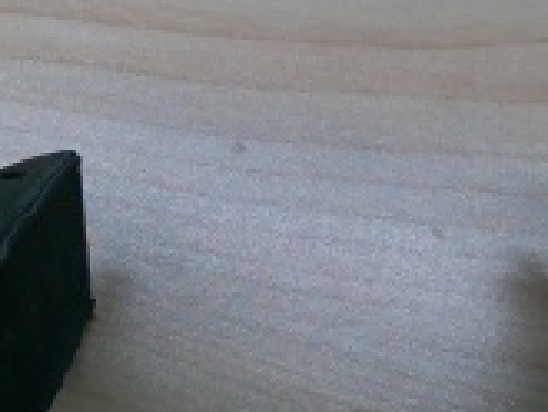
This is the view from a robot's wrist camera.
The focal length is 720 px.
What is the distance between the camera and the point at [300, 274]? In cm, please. Approximately 10.8 cm
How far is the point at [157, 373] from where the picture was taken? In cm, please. Approximately 10.1 cm
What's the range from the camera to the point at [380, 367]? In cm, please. Approximately 10.2 cm
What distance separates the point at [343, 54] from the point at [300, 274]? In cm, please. Approximately 4.1 cm
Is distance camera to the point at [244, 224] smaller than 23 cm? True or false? True
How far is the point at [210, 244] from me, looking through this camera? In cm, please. Approximately 11.0 cm
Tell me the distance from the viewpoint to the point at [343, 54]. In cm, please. Approximately 12.6 cm
